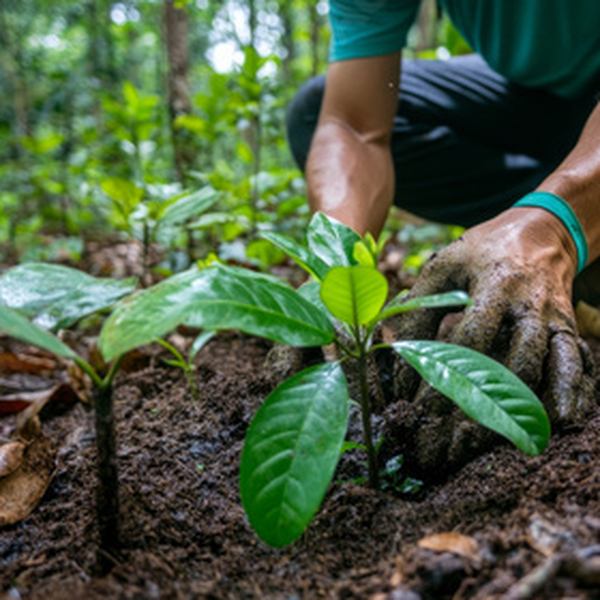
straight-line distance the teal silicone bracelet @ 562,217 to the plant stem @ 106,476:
35.0cm
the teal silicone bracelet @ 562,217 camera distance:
52.6cm
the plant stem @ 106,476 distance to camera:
33.8cm
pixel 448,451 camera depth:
42.0cm
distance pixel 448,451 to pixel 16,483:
25.6cm
